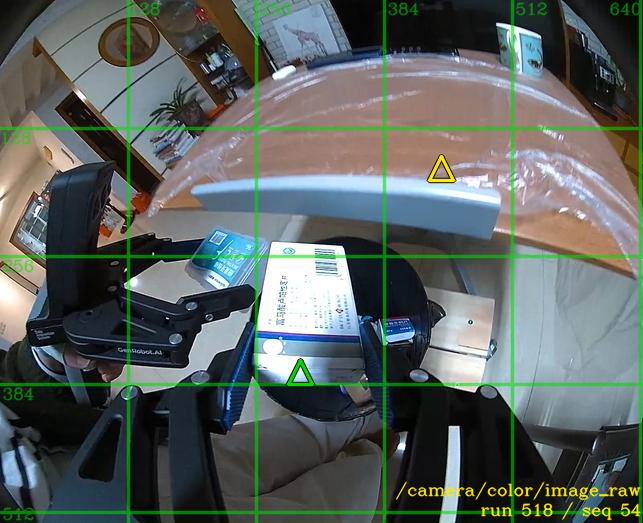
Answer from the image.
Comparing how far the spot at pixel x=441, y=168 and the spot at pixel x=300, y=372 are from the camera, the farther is the spot at pixel x=441, y=168.
